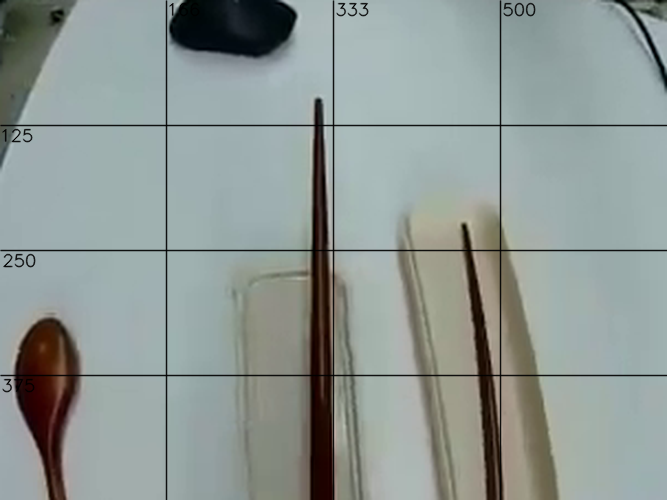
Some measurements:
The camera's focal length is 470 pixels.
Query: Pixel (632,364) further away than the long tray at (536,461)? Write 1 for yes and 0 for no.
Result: 1
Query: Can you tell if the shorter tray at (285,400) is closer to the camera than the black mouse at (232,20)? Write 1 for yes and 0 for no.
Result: 1
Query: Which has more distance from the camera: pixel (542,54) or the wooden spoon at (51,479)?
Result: Pixel (542,54)
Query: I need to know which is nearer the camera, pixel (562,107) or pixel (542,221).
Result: Pixel (542,221)
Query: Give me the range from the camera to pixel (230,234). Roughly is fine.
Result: Approx. 251 mm
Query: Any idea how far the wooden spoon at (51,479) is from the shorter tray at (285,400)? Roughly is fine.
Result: Approx. 128 mm
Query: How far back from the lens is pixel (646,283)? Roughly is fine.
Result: Approx. 248 mm
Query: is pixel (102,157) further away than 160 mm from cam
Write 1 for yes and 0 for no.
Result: 1
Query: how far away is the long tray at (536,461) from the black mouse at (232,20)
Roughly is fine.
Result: Approx. 340 mm
